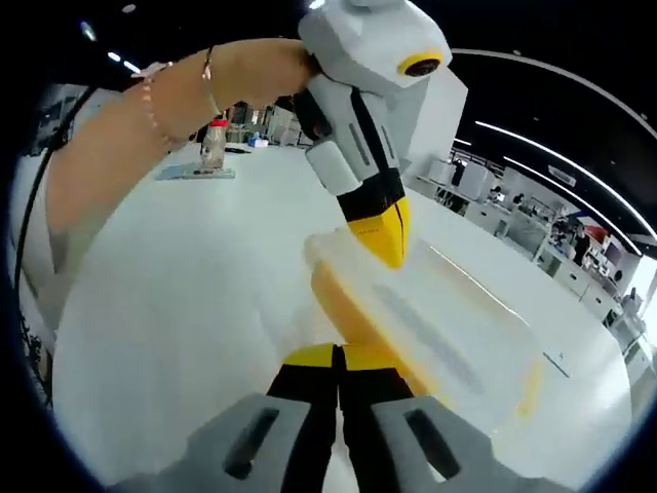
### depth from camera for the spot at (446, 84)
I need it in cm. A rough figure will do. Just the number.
222

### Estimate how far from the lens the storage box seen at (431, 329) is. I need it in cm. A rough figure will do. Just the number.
22

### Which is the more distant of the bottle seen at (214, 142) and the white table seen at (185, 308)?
bottle

